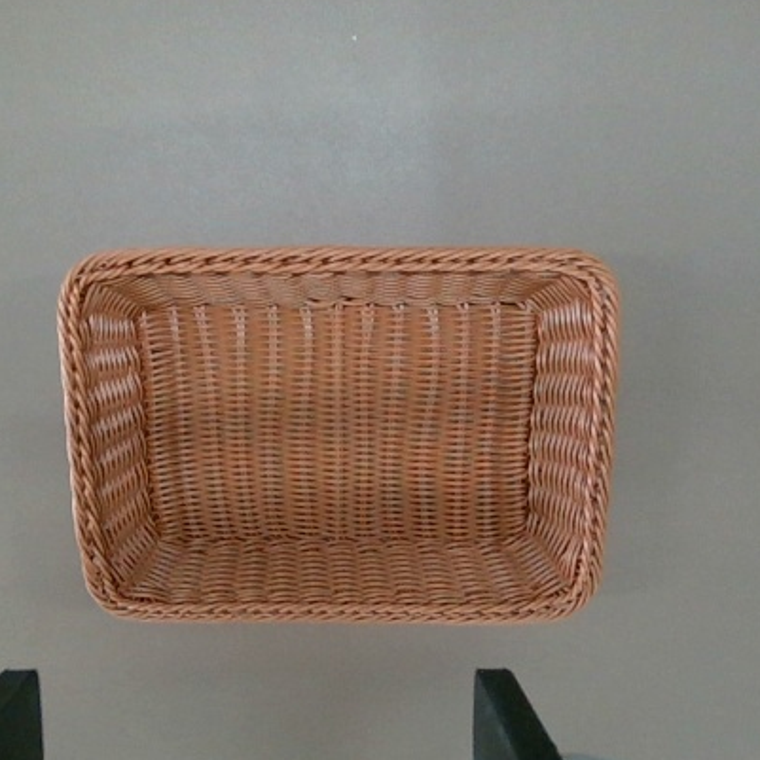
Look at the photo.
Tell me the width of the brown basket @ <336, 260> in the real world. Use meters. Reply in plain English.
Width-wise, the brown basket @ <336, 260> comes in at 0.236 meters.
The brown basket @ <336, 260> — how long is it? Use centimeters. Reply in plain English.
At its longest, the brown basket @ <336, 260> measures roughly 34.0 centimeters.
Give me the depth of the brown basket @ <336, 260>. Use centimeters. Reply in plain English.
The depth of the brown basket @ <336, 260> is 43.9 centimeters.
